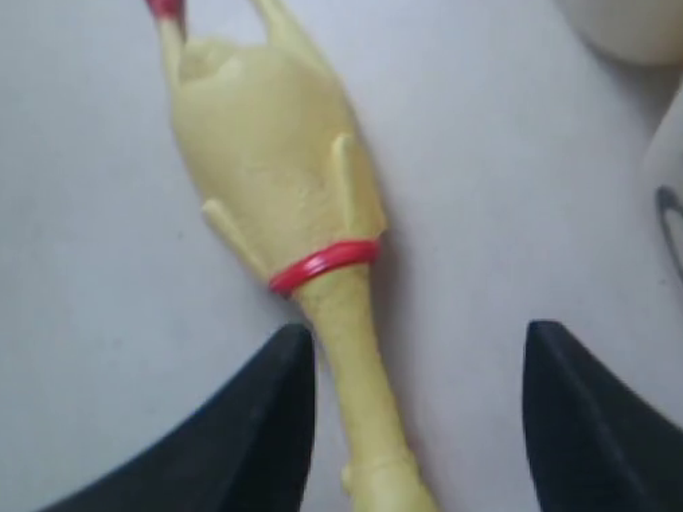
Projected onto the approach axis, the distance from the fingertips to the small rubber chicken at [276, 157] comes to 0.18 m.
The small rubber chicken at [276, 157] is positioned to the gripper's left.
